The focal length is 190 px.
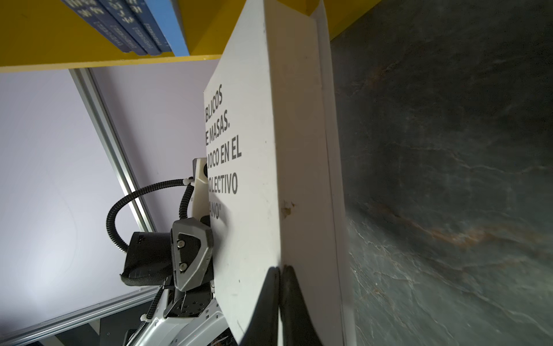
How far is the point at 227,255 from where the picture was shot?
159 mm

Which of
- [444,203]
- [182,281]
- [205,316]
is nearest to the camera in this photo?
[444,203]

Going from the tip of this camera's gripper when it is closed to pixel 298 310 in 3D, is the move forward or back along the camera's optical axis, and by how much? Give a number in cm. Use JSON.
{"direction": "back", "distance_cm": 2.9}

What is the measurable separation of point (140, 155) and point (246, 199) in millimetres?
552

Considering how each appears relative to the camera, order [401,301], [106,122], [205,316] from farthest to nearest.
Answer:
1. [106,122]
2. [205,316]
3. [401,301]

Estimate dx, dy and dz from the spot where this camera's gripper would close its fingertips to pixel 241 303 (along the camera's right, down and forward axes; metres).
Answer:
(-0.024, 0.036, 0.037)

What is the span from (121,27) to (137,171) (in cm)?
52.9

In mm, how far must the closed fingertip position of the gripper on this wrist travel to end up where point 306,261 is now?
17

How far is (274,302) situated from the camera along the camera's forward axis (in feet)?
0.231

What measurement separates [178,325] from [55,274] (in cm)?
57.0

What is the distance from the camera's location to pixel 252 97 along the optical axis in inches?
4.20

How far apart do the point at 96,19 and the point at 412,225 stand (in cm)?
23.7

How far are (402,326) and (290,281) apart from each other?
0.541 ft

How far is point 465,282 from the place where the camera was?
0.114 m

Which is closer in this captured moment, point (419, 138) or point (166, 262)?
point (419, 138)

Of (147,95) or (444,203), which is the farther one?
(147,95)

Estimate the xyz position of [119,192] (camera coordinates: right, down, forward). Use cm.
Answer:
(-45.0, 6.7, 54.6)

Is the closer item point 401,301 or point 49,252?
point 401,301

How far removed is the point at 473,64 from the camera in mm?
92

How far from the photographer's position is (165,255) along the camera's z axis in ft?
0.876

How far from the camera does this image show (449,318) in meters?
0.128

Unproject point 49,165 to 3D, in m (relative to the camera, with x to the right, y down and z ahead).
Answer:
(-0.566, -0.004, 0.477)

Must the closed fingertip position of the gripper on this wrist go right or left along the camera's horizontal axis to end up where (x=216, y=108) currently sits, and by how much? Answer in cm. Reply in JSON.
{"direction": "left", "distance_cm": 5.5}

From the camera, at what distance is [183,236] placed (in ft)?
0.650

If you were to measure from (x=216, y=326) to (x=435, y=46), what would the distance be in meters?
0.496

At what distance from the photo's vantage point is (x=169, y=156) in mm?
557

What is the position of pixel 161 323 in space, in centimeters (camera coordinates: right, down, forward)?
(-18.8, 23.3, 31.0)
